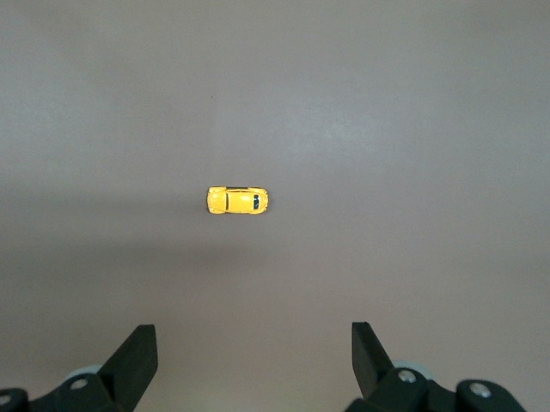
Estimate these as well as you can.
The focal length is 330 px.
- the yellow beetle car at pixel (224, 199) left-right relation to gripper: left
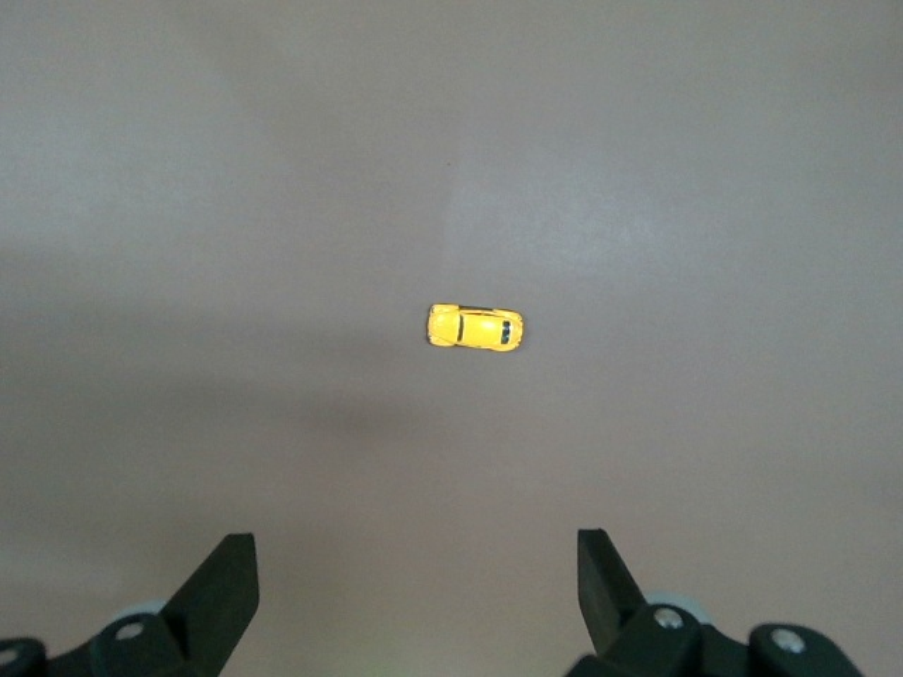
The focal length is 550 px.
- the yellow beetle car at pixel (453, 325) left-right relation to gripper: right
